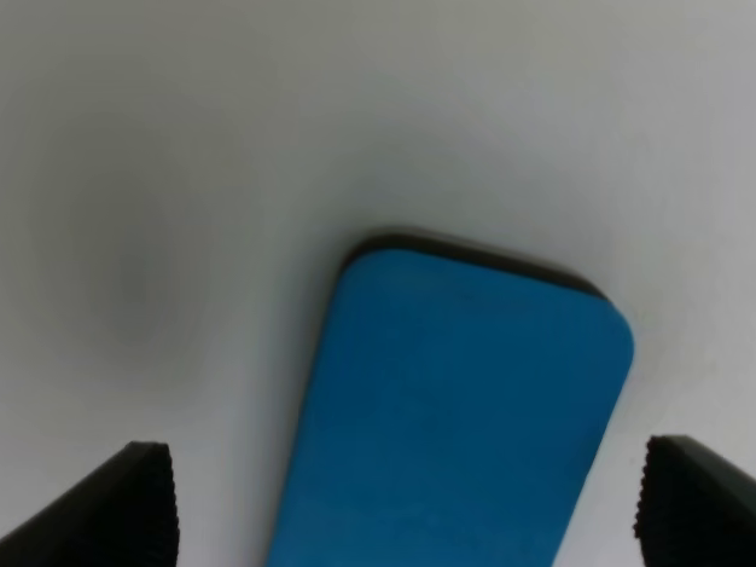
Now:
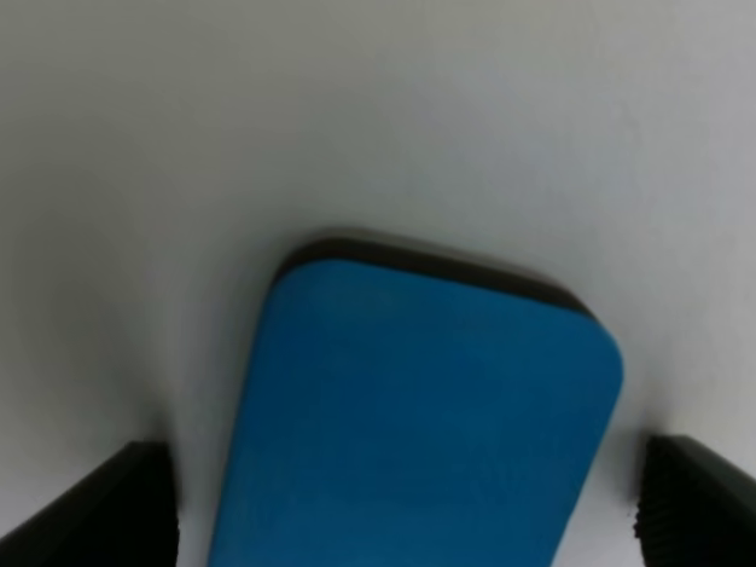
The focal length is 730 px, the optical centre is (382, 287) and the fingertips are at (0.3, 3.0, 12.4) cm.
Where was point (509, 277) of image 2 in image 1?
[538, 269]
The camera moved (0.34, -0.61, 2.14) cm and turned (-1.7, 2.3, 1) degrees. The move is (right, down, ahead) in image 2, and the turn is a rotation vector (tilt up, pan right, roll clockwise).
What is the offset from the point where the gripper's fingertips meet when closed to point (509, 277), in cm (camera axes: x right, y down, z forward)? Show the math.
In image 1: (538, 269)
Lens distortion: small
With the camera's turn undone = (538, 269) rotated by (1.7, -2.3, -1) degrees = (507, 245)
Shift in y = 245 - 277 = -32 px
Pixels from centre = 245 - 287 = -42 px
Depth = (focal length * move down - pixels from centre * move ahead) / shift = (730 * (-0.61) - (-42) * 2.14) / (-32) = (-445.3 - (-89.88)) / (-32) = -355.42 / (-32) = 11.1 cm
Right of the camera = (x - centre x) * depth / focal length = (509 - 382) * 11.1 / 730 = 1.9 cm
Down from the camera = (y - centre y) * depth / focal length = (277 - 287) * 11.1 / 730 = -0.2 cm
From the fingertips = (right, down, depth) - fingertips = (1.9, -0.2, 11.1) - (0.3, 3.0, 12.4) = (1.6, -3.2, -1.3) cm
Between the fingers? no
